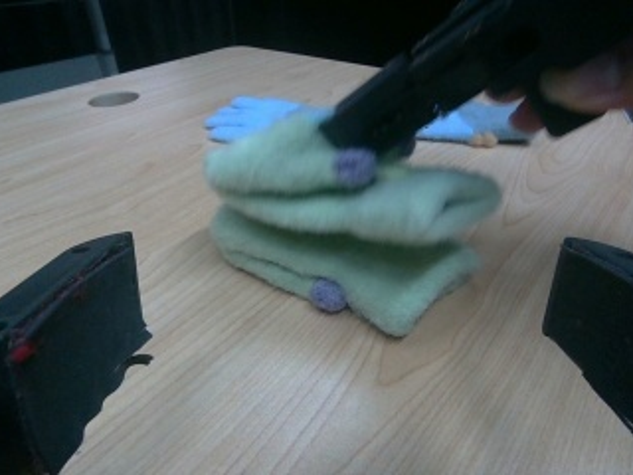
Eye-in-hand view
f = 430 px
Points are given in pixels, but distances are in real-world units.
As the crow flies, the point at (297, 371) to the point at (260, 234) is 6.5cm.
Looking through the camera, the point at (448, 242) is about 18.9cm away.
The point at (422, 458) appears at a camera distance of 13.1cm.
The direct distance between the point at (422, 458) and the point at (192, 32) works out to 157.7cm.
